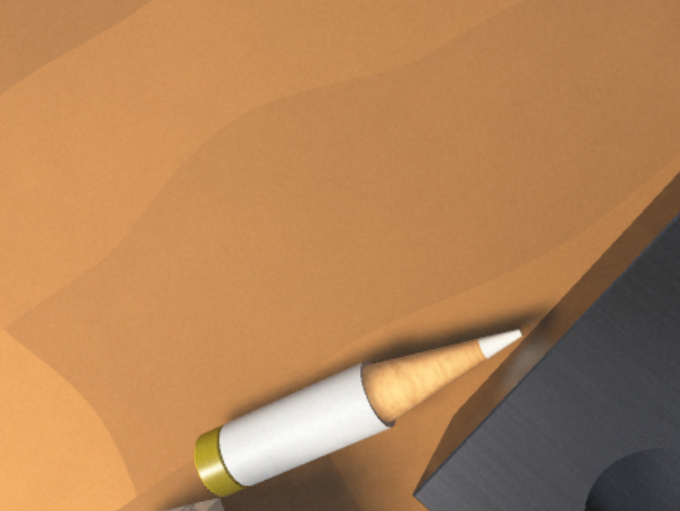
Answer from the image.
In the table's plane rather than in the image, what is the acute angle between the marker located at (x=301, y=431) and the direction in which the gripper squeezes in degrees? 27
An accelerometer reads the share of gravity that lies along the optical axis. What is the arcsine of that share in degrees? 71
